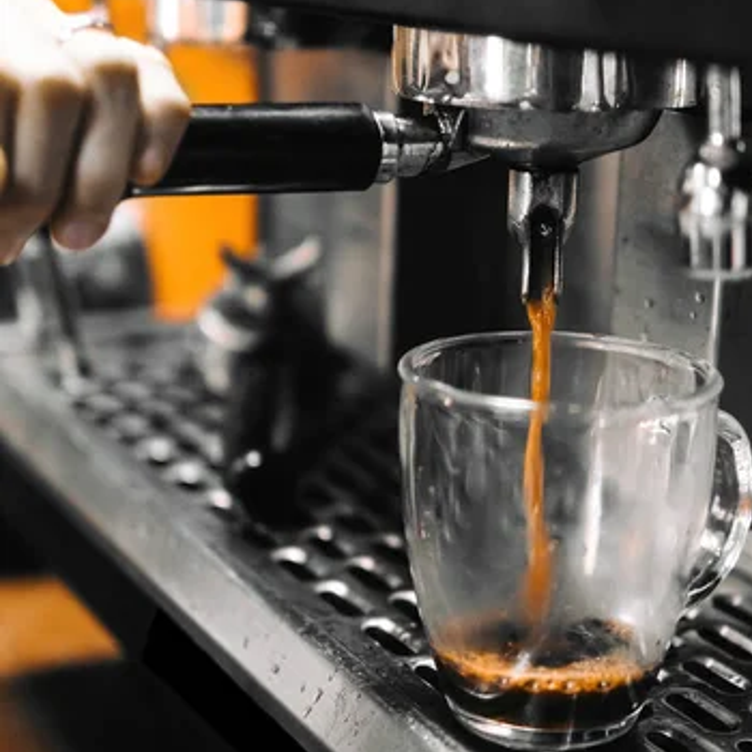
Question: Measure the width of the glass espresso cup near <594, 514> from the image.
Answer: The width across the glass espresso cup near <594, 514> works out to 3.5in.

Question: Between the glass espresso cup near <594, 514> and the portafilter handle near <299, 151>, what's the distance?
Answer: distance from the glass espresso cup near <594, 514> to the portafilter handle near <299, 151> is roughly 4.7in

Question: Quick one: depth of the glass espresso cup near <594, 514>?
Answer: The depth of the glass espresso cup near <594, 514> is 24.4in.

